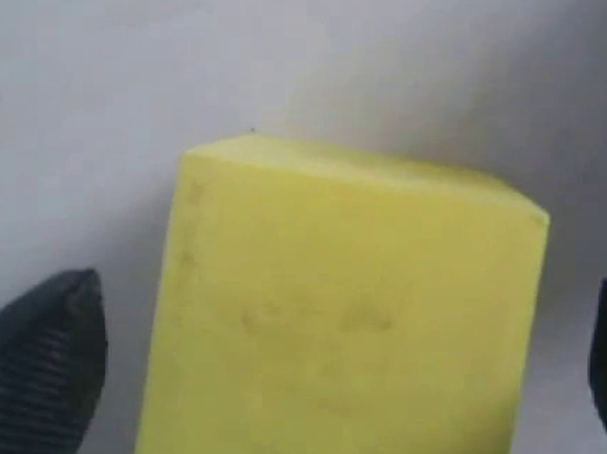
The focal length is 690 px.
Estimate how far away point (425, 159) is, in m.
0.17
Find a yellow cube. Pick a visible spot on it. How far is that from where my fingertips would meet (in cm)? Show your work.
Where the fingertips would meet: at (358, 325), depth ≈ 12.0 cm
Yellow cube: at (344, 318), depth ≈ 10.7 cm
Forward = object depth - fingertip depth = 10.7 - 12.0 = -1.3 cm
Right of the fingertips ≈ -0.2 cm
Down from the fingertips ≈ -0.4 cm
Distance = √(forward² + right² + down²) = √((-1.3)² + (-0.2)² + (-0.4)²) = 1.4 cm
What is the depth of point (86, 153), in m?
0.17
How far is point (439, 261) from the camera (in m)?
0.11
